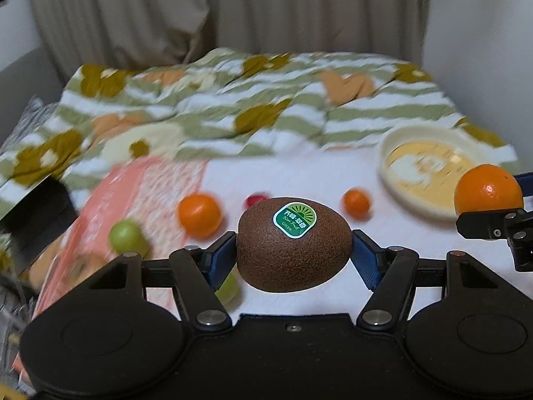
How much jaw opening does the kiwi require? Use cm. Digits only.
5.7

